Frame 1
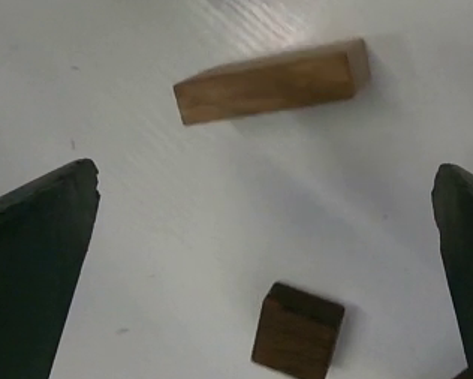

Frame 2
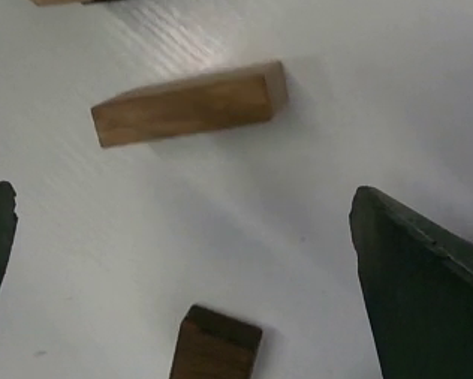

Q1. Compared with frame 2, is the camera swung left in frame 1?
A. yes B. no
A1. A

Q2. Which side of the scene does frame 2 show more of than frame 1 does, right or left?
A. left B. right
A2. B

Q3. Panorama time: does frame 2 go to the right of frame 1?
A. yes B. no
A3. A

